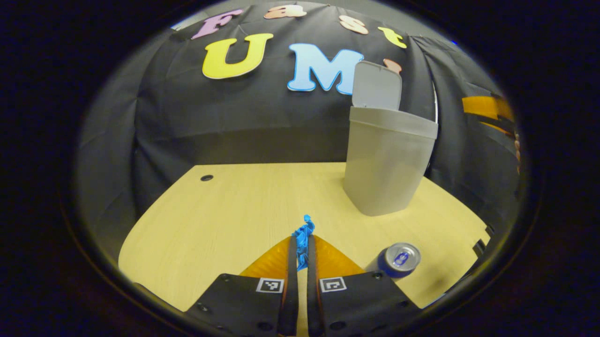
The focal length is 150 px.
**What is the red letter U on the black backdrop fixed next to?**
The letter U is yellow, not red, and it is next to a blue letter M.

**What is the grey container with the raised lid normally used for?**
It is normally used for holding rubbish.

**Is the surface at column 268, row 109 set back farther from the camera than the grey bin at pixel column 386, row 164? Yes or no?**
yes

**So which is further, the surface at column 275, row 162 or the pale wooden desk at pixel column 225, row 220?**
the surface at column 275, row 162

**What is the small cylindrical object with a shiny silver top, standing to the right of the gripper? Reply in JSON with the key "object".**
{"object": "drink can"}

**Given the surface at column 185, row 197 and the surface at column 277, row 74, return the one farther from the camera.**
the surface at column 277, row 74

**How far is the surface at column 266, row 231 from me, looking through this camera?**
around 301 mm

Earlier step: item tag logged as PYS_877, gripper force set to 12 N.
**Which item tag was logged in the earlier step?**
PYS_877

